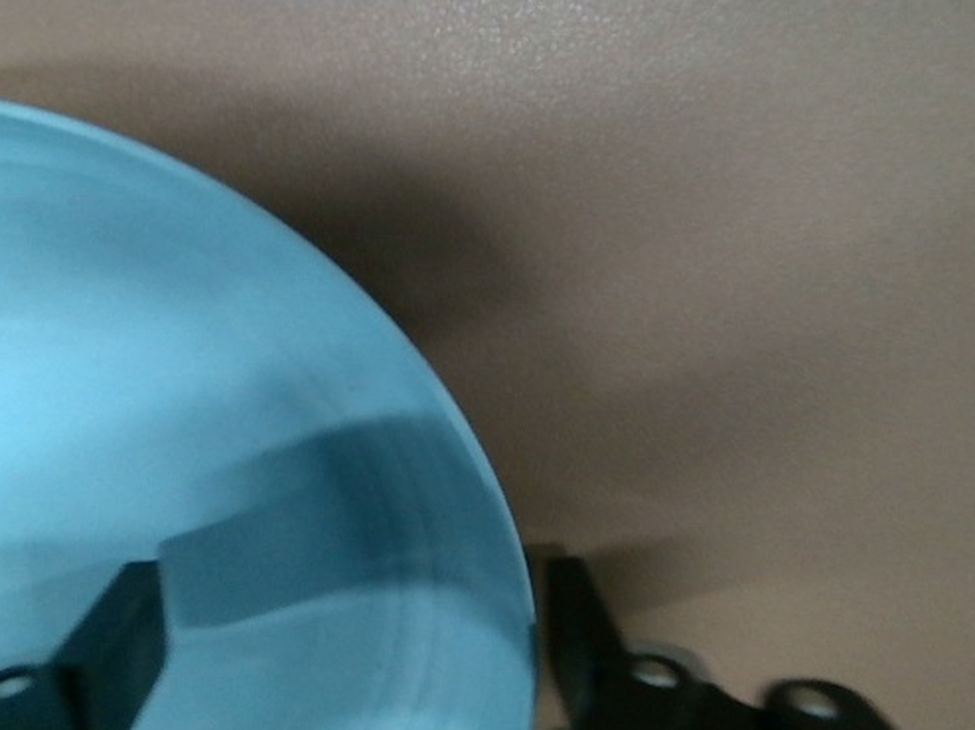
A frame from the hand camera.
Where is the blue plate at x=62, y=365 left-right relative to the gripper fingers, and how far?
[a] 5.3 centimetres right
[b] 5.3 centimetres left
b
